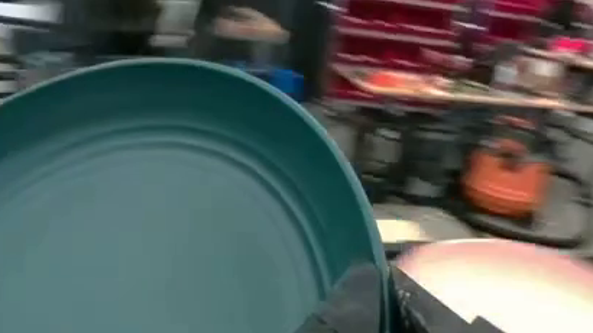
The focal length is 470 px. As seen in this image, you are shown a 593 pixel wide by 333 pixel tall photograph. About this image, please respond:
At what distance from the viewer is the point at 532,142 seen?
2835 mm

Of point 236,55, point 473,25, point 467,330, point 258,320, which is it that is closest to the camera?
point 467,330

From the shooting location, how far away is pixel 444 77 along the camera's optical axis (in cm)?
332.7

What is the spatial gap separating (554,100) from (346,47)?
1554 millimetres

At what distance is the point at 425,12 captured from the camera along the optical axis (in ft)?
11.790

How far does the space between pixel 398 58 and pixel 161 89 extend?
3694mm

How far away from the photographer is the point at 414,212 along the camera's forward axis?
2.914 meters

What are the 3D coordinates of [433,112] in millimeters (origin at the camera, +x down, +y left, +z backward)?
(-363, -925, -3099)

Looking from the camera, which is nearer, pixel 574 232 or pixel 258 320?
pixel 258 320

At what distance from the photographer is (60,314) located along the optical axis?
14.6cm

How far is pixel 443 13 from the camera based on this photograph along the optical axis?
11.833ft

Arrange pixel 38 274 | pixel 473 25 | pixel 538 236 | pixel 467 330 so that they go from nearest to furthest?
pixel 467 330
pixel 38 274
pixel 538 236
pixel 473 25

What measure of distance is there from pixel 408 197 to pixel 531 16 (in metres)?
1.886

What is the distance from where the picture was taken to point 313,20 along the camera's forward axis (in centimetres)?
383.5

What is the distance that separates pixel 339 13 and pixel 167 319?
11.880 ft

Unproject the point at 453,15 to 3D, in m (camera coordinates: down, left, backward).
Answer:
(-1.180, -1.233, -3.617)

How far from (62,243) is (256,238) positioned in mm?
66

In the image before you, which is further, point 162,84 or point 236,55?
point 236,55

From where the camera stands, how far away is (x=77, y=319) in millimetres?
144

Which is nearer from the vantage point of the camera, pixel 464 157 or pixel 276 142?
pixel 276 142

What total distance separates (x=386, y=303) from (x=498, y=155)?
2.911 metres

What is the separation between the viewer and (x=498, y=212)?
277.4cm

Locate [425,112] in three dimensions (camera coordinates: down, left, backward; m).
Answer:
(-0.363, -0.877, -3.106)
